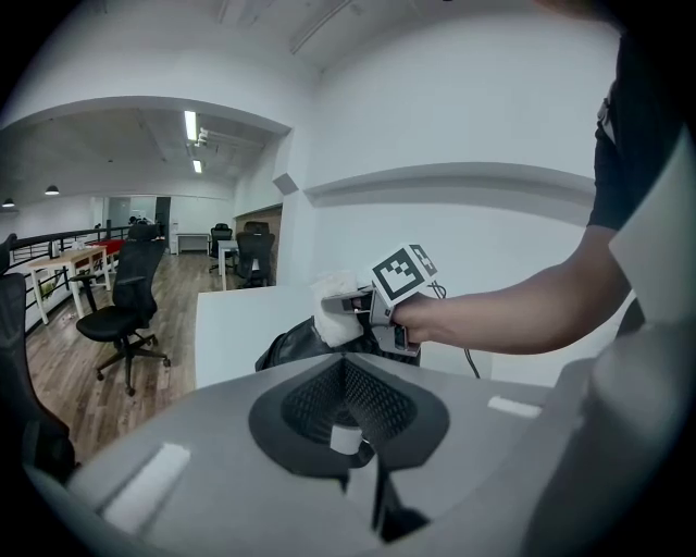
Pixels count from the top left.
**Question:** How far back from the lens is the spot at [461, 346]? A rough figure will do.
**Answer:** 18 centimeters

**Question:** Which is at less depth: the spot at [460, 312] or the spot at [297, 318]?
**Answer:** the spot at [460, 312]

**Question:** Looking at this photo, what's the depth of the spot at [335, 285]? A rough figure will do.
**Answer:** 30 centimeters

